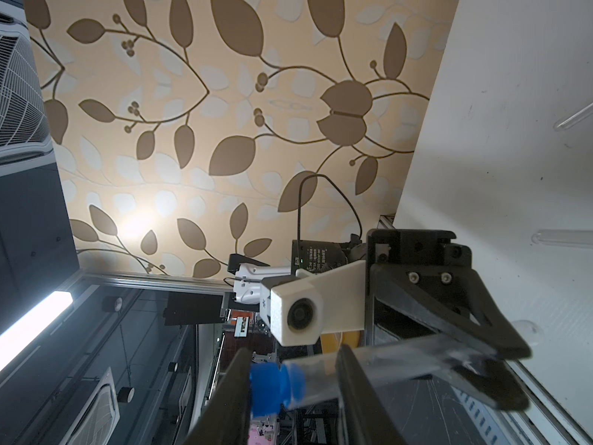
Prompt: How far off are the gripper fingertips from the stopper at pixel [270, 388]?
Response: 0.012 metres

